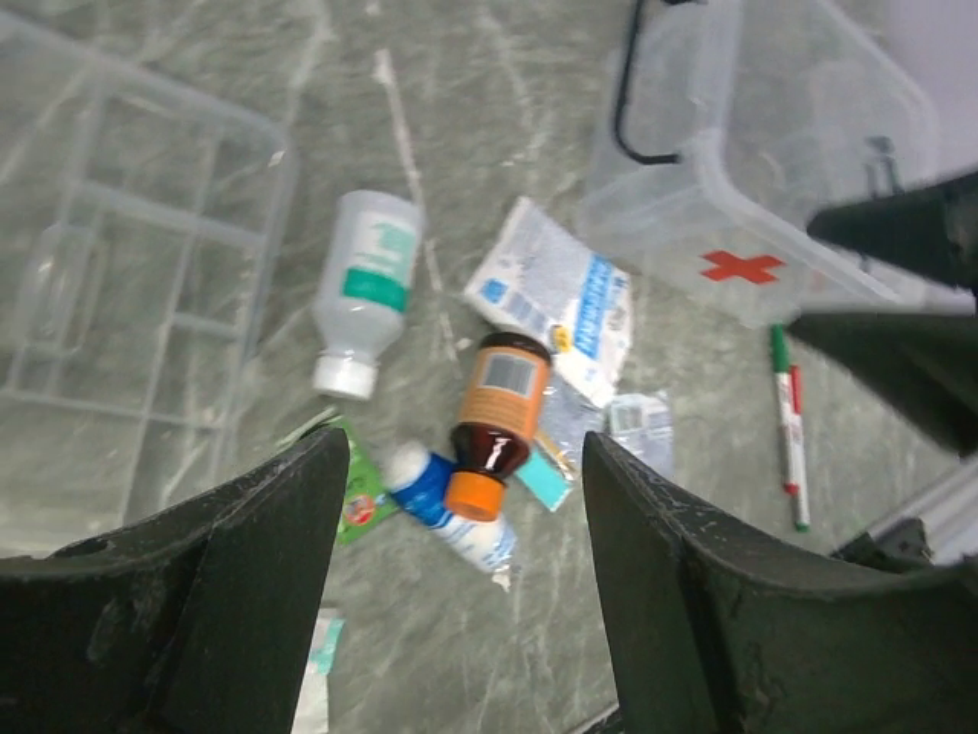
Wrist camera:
Query: In a horizontally flipped copy of this photo, is the green packet at (369,503) to the right or left of the red cross label at (731,266)? Format: JSON
Result: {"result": "right"}
Query: A sideways reach starts at the green packet at (369,503) and ends at the red cross label at (731,266). Which image direction is that, left or right? Format: JSON
Result: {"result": "right"}
